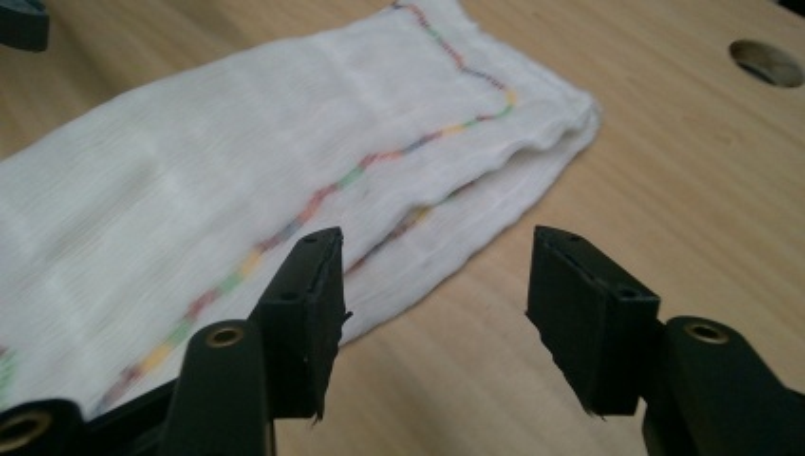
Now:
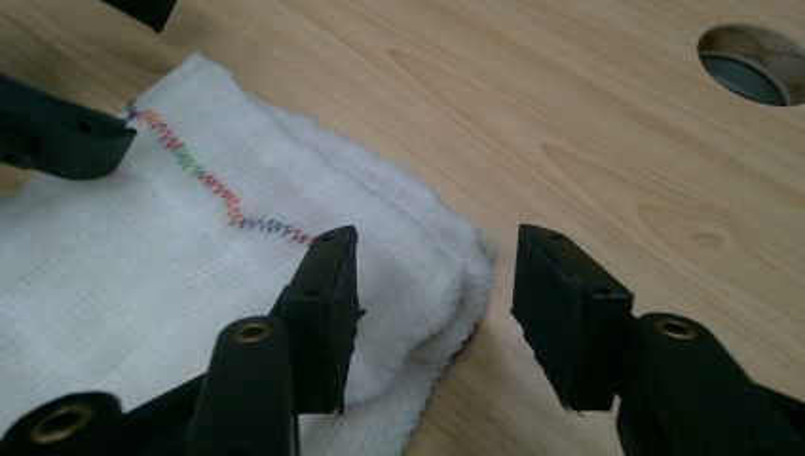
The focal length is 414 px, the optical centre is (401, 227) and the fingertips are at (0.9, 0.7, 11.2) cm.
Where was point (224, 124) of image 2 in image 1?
[451, 22]
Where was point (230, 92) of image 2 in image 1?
[455, 6]
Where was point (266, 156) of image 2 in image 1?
[473, 43]
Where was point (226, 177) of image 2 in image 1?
[454, 46]
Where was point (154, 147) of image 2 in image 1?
[413, 22]
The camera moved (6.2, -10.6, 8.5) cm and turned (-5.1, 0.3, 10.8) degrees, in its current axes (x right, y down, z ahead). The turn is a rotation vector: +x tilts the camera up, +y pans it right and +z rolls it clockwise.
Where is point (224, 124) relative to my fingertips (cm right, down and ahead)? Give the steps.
In image 1: (451, 22)
Lens distortion: small
Corrected for the turn = (451, 22) rotated by (5.1, -0.3, -10.8) degrees = (406, -32)
Parallax in x = 406 - 224 = 182 px
Pixels from centre = 406 - 401 = 5 px
Depth = (focal length * move right - pixels from centre * move ahead) / parallax = (414 * 6.2 - 5 * 8.5) / 182 = (2566.8 - 42.5) / 182 = 2524.3 / 182 = 13.9 cm
Right of the camera = (x - centre x) * depth / focal length = (224 - 401) * 13.9 / 414 = -5.9 cm
Down from the camera = (y - centre y) * depth / focal length = (124 - 227) * 13.9 / 414 = -3.5 cm
From the fingertips = (right, down, depth) - fingertips = (-5.9, -3.5, 13.9) - (0.9, 0.7, 11.2) = (-6.8, -4.2, 2.7) cm
Between the fingers? no
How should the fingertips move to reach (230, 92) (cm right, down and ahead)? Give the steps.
In image 1: (455, 6)
Lens distortion: small
Corrected for the turn = (455, 6) rotated by (5.1, -0.3, -10.8) degrees = (407, -50)
Parallax in x = 407 - 230 = 177 px
Pixels from centre = 407 - 401 = 6 px
Depth = (focal length * move right - pixels from centre * move ahead) / parallax = (414 * 6.2 - 6 * 8.5) / 177 = (2566.8 - 51) / 177 = 2515.8 / 177 = 14.2 cm
Right of the camera = (x - centre x) * depth / focal length = (230 - 401) * 14.2 / 414 = -5.9 cm
Down from the camera = (y - centre y) * depth / focal length = (92 - 227) * 14.2 / 414 = -4.6 cm
From the fingertips = (right, down, depth) - fingertips = (-5.9, -4.6, 14.2) - (0.9, 0.7, 11.2) = (-6.8, -5.3, 3.0) cm
Between the fingers? no
